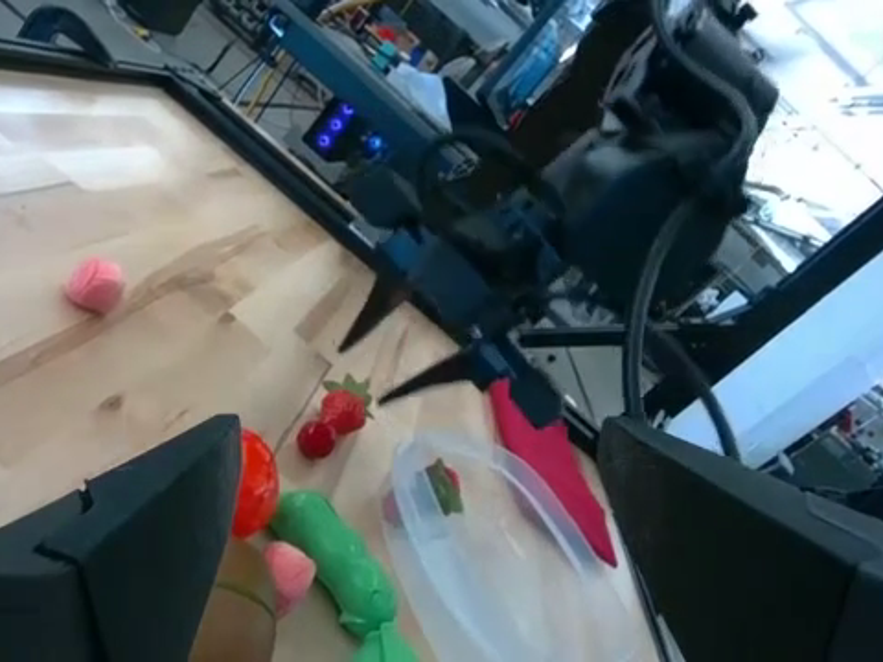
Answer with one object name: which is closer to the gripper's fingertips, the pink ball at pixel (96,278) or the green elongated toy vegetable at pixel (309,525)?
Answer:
the green elongated toy vegetable
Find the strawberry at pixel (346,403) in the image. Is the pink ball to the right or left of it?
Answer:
left
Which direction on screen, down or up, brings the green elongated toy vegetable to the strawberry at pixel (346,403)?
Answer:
up
